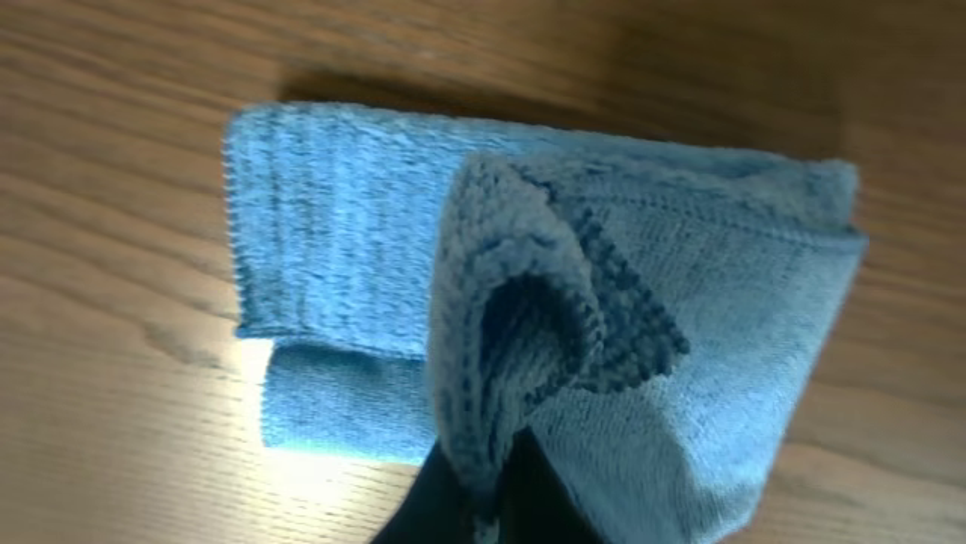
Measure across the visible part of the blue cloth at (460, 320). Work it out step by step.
Physical size ~ 16.8 cm
Edges: (240, 295), (813, 361)
Size in the image = sqrt((813 - 240)**2 + (361 - 295)**2) = 577 px
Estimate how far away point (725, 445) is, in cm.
14.6
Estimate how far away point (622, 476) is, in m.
0.140
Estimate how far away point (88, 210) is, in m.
0.157
